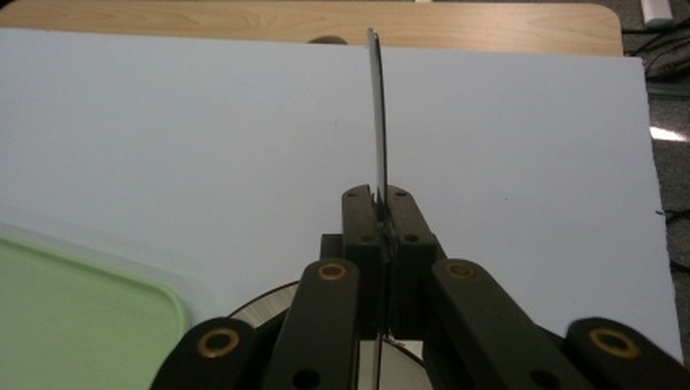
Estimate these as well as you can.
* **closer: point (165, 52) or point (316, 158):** point (316, 158)
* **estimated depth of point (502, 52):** 0.267 meters
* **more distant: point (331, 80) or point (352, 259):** point (331, 80)
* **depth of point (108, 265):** 0.230 meters
